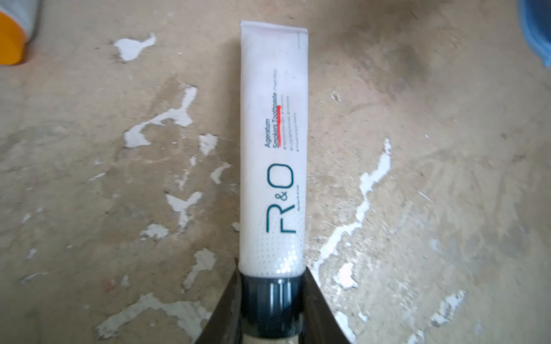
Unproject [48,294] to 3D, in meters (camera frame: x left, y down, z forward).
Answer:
(0.125, 0.065, 0.107)

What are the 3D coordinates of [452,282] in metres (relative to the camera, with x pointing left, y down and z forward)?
(-0.128, 0.076, 0.138)

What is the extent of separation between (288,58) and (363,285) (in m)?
0.15

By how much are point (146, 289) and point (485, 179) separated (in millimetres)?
267

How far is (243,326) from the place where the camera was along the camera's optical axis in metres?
0.06

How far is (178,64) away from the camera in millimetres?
154

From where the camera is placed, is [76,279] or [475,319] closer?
[76,279]

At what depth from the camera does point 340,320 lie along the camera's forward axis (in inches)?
4.81

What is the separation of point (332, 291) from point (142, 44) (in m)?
0.22

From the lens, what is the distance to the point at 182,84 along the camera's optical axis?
150 millimetres

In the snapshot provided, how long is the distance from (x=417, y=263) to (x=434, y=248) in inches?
0.73

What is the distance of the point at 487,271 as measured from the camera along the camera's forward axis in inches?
5.63

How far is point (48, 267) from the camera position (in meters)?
0.11

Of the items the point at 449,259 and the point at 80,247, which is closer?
the point at 80,247

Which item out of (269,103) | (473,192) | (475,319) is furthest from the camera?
(473,192)

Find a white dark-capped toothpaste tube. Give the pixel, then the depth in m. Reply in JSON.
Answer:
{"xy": [273, 148], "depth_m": 0.099}

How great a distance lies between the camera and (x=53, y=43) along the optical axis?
145mm

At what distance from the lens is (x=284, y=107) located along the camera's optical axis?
10.9 centimetres
